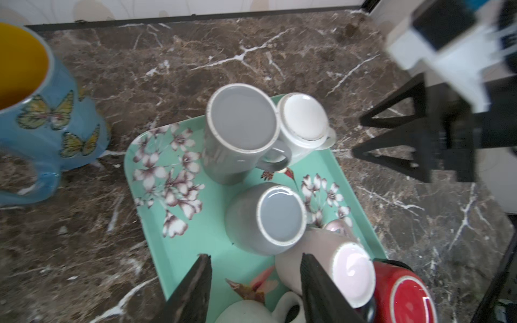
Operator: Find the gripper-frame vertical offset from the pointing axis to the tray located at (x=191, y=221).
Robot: In the gripper frame, the vertical correction needed to align with the tray located at (x=191, y=221) is 3.4 in down.
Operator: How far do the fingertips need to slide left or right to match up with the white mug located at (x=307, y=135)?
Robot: Roughly 2.7 in to the right.
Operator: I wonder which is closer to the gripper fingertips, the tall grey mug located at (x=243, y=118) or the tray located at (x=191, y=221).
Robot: the tall grey mug
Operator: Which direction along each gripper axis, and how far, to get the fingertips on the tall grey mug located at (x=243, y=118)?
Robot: You'd move 0.5 in to the left, 1.7 in up and 4.6 in forward.
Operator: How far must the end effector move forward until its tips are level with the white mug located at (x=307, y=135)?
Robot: 6.5 in from the fingertips.
